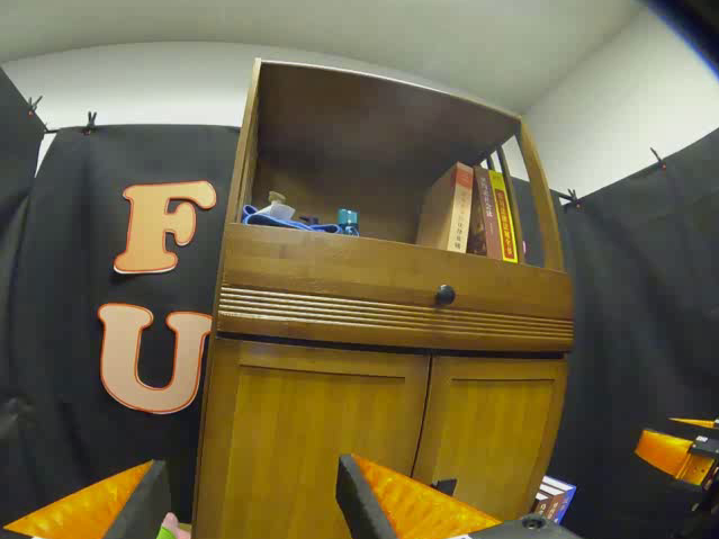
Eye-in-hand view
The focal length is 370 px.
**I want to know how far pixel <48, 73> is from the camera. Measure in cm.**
143.3 centimeters

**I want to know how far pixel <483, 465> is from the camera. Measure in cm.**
45.4 centimeters

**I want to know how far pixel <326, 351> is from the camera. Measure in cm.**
42.5 centimeters

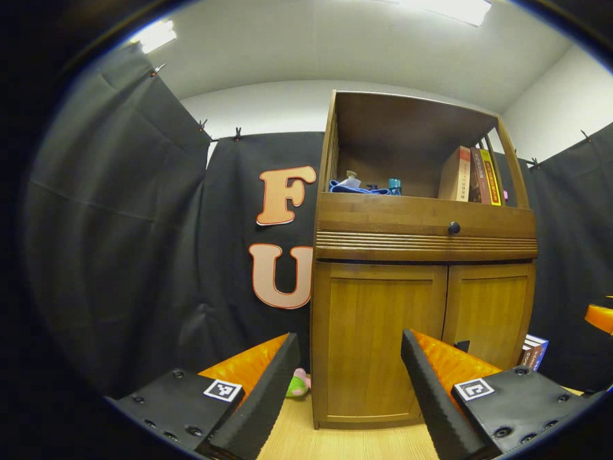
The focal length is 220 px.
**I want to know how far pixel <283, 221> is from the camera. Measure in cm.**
98.2 centimeters

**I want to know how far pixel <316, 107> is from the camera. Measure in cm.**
192.6 centimeters

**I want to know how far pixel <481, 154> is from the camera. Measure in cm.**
56.1 centimeters

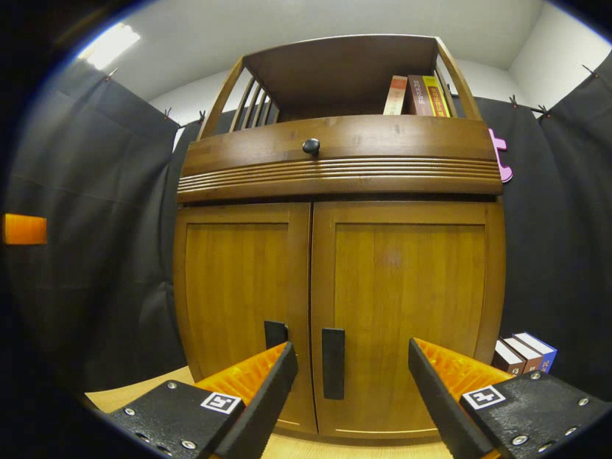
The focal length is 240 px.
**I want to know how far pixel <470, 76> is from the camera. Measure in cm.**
130.4 centimeters

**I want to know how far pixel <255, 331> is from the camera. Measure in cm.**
35.4 centimeters

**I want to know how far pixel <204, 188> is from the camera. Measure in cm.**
40.0 centimeters

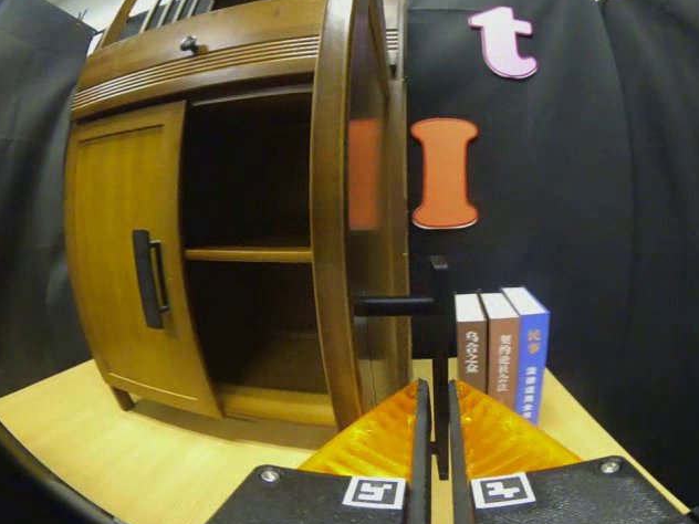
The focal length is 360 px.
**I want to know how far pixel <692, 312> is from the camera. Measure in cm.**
56.6 centimeters

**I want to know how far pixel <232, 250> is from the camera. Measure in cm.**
45.6 centimeters

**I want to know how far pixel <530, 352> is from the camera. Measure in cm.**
44.6 centimeters

